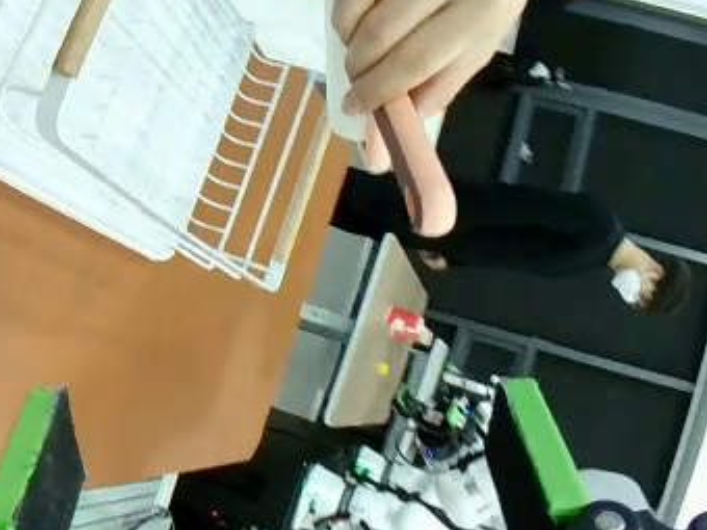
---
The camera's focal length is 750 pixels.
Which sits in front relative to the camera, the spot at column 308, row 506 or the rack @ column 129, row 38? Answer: It's the rack @ column 129, row 38.
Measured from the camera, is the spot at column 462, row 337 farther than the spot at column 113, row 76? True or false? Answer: true
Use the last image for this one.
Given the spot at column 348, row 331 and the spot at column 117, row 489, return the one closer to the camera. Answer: The nearer one is the spot at column 117, row 489.
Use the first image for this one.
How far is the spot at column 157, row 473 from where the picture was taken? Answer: 91.5 centimetres from the camera.
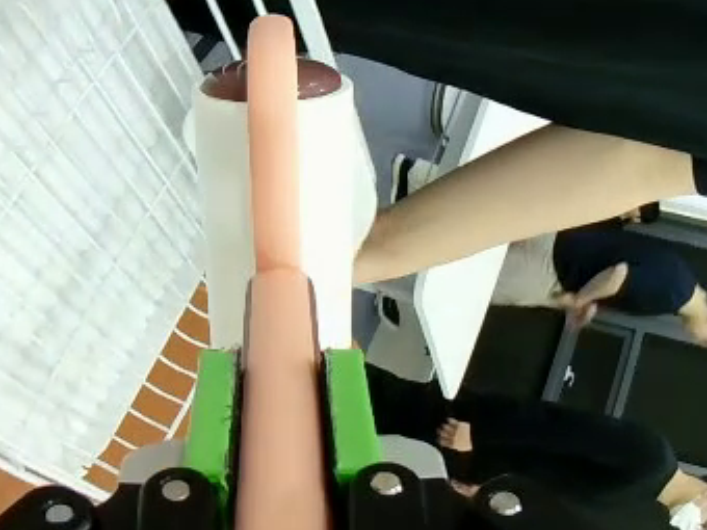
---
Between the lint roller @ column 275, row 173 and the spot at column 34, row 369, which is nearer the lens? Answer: Pretty sure it's the lint roller @ column 275, row 173.
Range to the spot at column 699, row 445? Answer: Close to 444.2 centimetres.
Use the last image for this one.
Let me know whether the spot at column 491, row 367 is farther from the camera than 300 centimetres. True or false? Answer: true
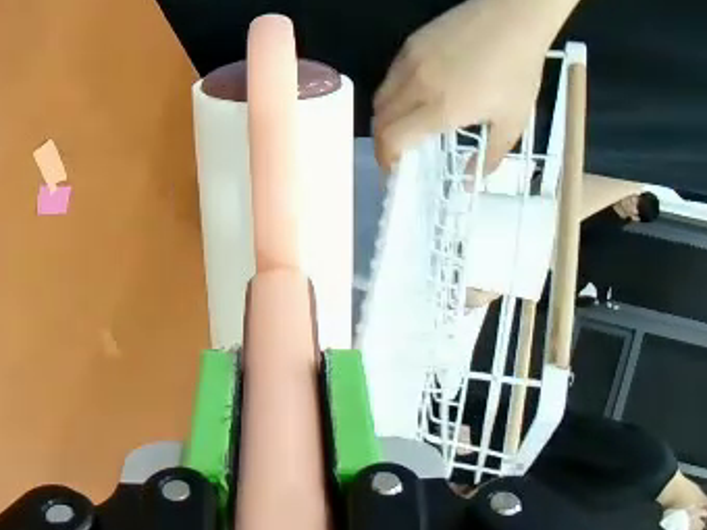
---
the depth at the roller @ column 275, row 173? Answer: It's 15.9 centimetres away.
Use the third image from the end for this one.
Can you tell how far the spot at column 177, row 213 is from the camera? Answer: Somewhere near 78.3 centimetres.
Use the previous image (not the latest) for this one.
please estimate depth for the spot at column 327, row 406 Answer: About 13.5 centimetres from the camera.
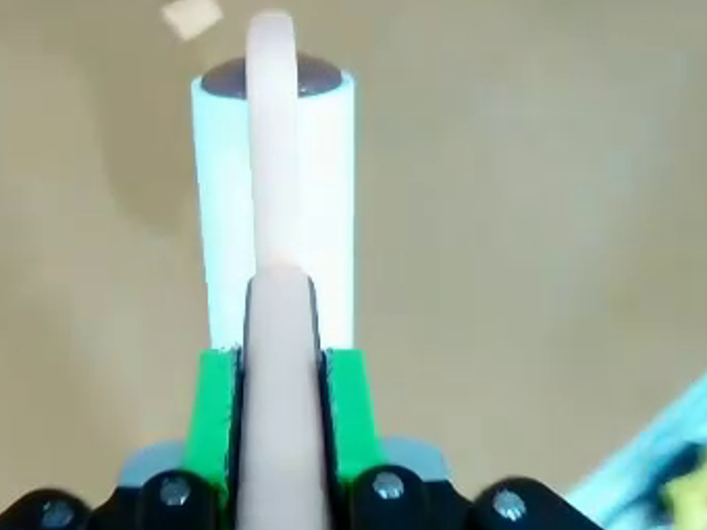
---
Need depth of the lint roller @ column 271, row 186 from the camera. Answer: The lint roller @ column 271, row 186 sits about 15.2 centimetres away.
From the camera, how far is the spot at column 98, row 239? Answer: Roughly 31.3 centimetres.
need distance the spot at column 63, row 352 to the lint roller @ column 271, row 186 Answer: It's about 20.7 centimetres.
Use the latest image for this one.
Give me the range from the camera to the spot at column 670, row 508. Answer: About 70.2 centimetres.
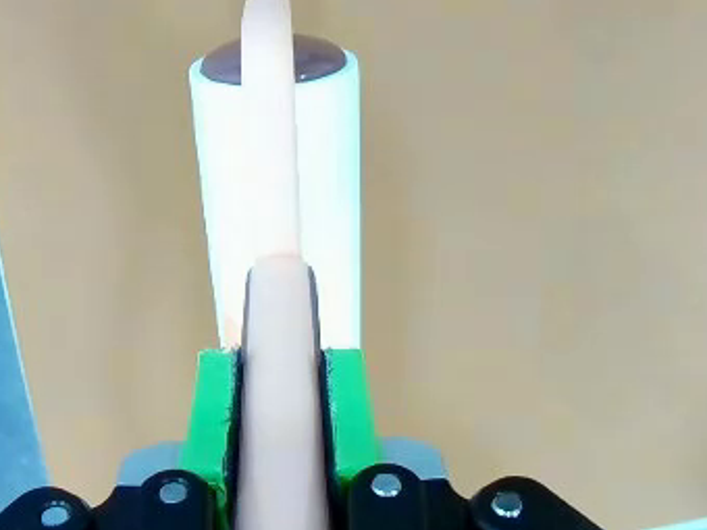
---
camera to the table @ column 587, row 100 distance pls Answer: 41.5 centimetres from the camera.
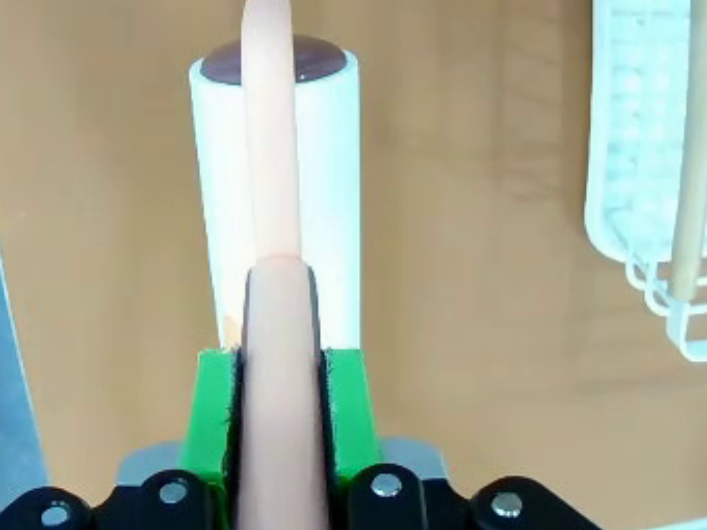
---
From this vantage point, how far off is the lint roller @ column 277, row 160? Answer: Somewhere near 14.9 centimetres.
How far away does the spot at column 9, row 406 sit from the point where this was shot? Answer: Around 140.6 centimetres.
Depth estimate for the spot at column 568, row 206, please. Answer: Roughly 44.2 centimetres.
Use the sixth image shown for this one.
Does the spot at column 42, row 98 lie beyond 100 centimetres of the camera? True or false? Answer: false
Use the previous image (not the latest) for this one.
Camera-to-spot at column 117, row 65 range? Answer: 38.8 centimetres, roughly.
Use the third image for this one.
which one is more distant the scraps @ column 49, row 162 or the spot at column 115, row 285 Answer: I think the spot at column 115, row 285.
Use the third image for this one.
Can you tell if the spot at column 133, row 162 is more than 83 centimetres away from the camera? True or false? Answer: false
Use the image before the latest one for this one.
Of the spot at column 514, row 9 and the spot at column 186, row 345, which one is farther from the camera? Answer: The spot at column 186, row 345 is farther.
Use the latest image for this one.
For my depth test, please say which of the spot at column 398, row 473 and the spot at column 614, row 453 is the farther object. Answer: The spot at column 614, row 453 is more distant.
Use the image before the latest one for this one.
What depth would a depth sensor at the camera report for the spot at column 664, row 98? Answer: It's 41.8 centimetres away.
